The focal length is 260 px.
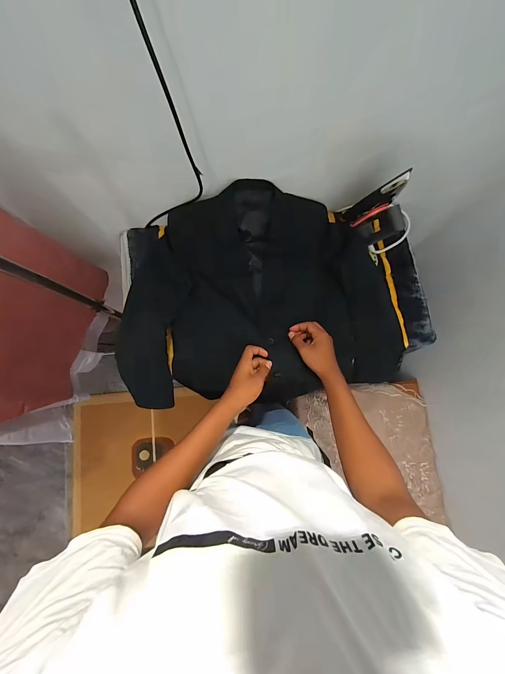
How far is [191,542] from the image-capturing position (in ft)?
0.82

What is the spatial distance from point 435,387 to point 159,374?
42.34 inches

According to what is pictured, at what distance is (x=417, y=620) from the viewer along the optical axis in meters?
0.19

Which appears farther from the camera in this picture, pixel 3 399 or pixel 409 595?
pixel 3 399

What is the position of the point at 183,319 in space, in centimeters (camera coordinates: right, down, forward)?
(-18.1, -4.7, 67.4)

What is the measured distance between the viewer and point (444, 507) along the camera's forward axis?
1042 millimetres

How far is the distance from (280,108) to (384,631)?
728 millimetres

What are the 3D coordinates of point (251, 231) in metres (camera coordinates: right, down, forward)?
(-0.002, -0.271, 0.667)

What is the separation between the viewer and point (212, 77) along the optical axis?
0.43 m

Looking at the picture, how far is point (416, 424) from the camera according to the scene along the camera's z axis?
1.09 metres

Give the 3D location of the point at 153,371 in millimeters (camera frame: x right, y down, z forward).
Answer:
(-250, 87, 653)

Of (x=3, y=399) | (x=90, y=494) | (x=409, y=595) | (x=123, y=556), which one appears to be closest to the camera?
(x=409, y=595)

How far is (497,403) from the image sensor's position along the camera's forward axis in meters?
0.54

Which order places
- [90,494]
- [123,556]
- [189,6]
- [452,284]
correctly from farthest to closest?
[90,494] > [452,284] > [189,6] > [123,556]

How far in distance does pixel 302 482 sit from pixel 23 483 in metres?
2.01

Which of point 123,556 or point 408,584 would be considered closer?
point 408,584

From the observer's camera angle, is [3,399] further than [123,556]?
Yes

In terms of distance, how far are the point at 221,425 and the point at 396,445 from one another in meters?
0.93

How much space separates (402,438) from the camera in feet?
3.54

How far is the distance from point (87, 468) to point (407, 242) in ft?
6.22

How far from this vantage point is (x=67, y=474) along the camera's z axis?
1.51 m

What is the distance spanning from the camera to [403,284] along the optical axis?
70.0cm

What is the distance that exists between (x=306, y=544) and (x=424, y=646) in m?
0.10
